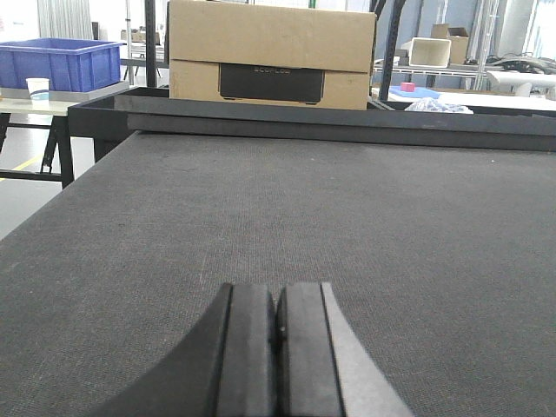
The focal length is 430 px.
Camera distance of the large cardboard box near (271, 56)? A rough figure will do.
945 mm

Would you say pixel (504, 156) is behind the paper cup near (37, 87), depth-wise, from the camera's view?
No

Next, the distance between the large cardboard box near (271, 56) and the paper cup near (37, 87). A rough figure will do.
843 mm

